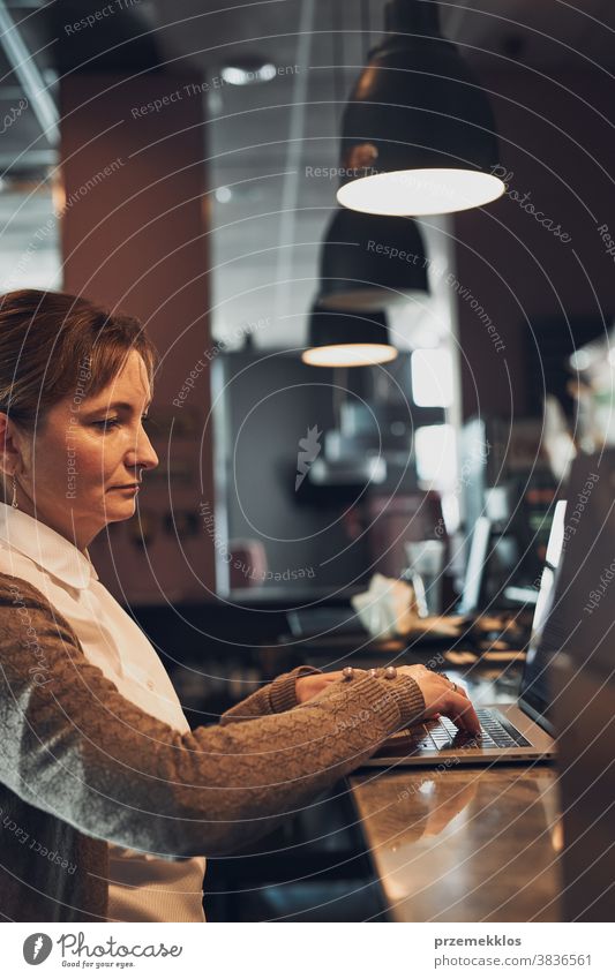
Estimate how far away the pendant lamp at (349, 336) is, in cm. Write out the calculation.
Edge pixels: (306, 344), (397, 352)
Actual size ≈ 32.5 cm
Size in the image = √((397 - 306)² + (352 - 344)²) = 91 px
Focal length ≈ 980 px
Distance from the camera = focal length · actual size / size in the image = 980 · 32.5 / 91 = 350.0 cm
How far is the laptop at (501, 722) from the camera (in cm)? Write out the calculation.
Edge pixels: (565, 500), (374, 767)
Actual size ≈ 40.9 cm
Size in the image = √((565 - 374)² + (767 - 500)²) = 328 px
Distance from the camera = focal length · actual size / size in the image = 980 · 40.9 / 328 = 122.2 cm
